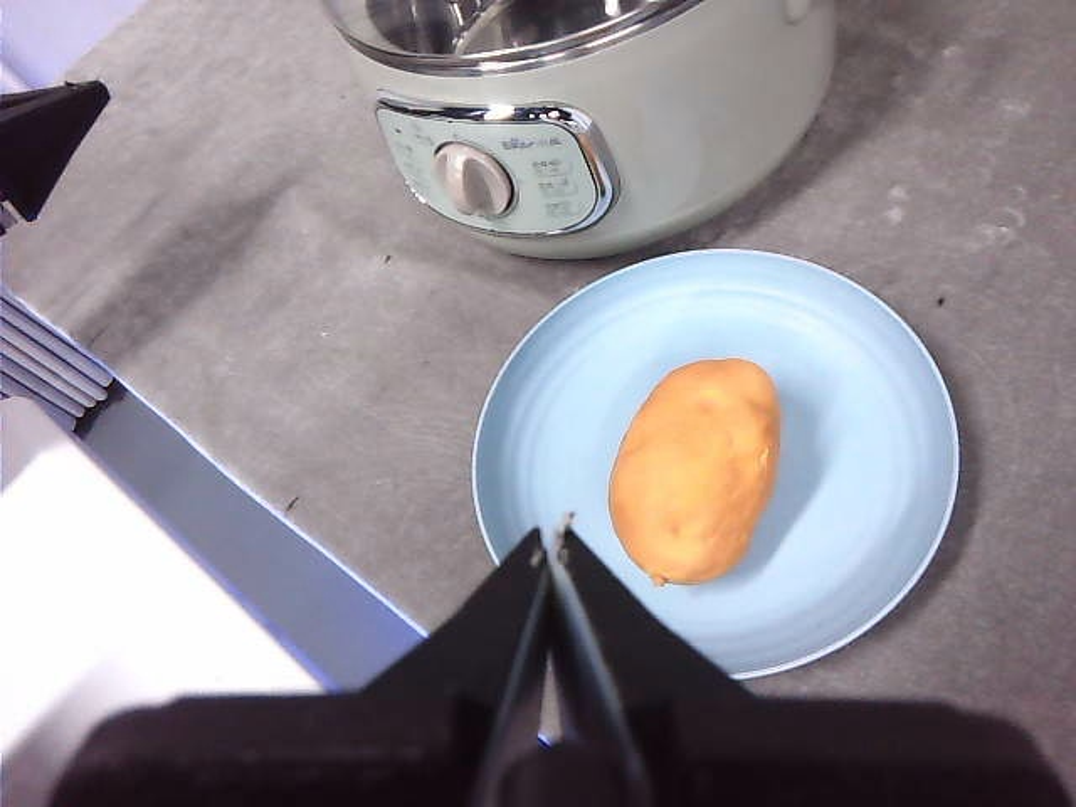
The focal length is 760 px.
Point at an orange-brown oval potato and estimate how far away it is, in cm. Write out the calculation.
Position in the image: (693, 478)
Edge pixels: (651, 575), (742, 359)
Apparent size = √((742 - 651)² + (575 - 359)²) = 234 px
True size ≈ 9.2 cm
Distance from the camera = focal length × true size / apparent size = 760 × 9.2 / 234 = 29.9 cm
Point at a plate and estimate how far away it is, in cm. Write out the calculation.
Position in the image: (853, 522)
Edge pixels: (520, 345), (935, 548)
Apparent size = √((935 - 520)² + (548 - 345)²) = 462 px
True size ≈ 19.7 cm
Distance from the camera = focal length × true size / apparent size = 760 × 19.7 / 462 = 32.4 cm
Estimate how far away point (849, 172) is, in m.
0.399
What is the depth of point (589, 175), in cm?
33.5
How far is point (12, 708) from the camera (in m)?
0.379
